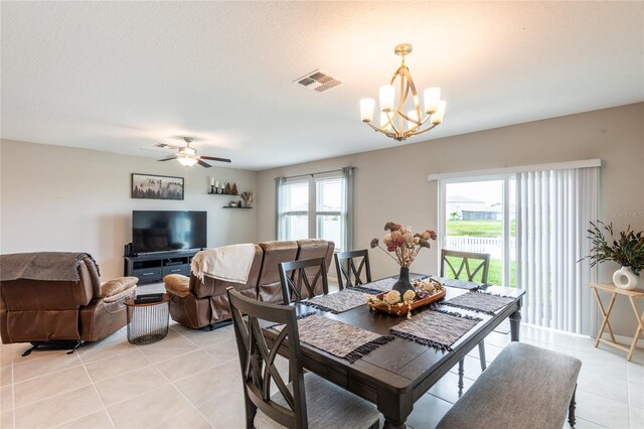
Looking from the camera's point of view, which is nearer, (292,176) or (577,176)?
(577,176)

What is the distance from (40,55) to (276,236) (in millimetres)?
5365

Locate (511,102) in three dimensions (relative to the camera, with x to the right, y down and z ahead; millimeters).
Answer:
(1942, -1149, 3064)

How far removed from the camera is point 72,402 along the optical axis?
7.13ft

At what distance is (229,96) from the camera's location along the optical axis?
9.73 ft

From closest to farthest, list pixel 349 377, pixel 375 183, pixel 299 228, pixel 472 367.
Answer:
1. pixel 349 377
2. pixel 472 367
3. pixel 375 183
4. pixel 299 228

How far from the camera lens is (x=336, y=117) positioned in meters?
3.58

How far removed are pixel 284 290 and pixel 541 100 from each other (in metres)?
3.12

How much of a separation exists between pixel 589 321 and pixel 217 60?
4.51 meters

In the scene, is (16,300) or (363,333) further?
(16,300)

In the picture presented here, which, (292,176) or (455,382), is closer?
(455,382)

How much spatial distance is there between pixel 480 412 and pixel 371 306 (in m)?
0.75

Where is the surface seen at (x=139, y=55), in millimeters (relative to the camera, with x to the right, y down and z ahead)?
(-1347, -1169, 2207)

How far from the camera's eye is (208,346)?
308 cm

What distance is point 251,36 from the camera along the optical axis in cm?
197

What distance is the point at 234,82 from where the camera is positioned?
2.66 metres

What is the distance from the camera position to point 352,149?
5.31 meters

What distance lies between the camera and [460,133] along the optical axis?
4.23 m

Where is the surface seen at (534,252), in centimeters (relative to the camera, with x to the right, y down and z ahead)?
(258, 46, 363)

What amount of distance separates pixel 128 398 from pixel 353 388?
1.97 m

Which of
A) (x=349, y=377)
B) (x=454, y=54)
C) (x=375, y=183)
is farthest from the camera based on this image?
(x=375, y=183)

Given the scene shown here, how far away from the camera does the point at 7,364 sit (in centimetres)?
271

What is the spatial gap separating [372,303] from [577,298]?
9.65 ft
